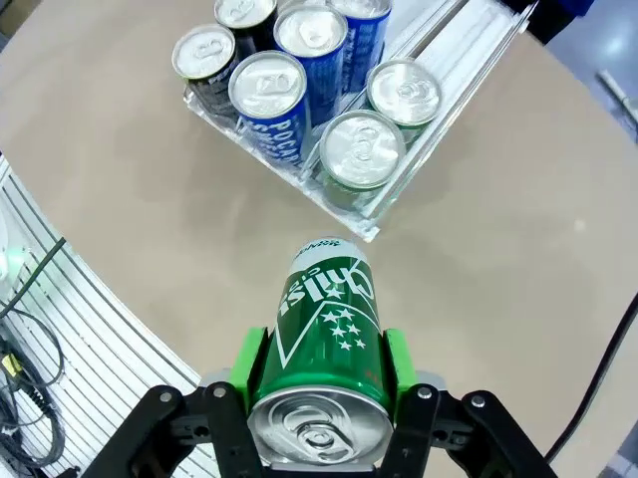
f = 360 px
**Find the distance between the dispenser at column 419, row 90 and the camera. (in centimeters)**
22.0 cm

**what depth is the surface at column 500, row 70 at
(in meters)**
0.360 m

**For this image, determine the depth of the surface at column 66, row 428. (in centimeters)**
48.9 cm

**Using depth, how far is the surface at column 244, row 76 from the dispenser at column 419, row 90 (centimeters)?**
11.8 cm

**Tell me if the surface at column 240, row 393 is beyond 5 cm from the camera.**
yes

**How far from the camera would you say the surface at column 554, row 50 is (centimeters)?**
127.4 cm

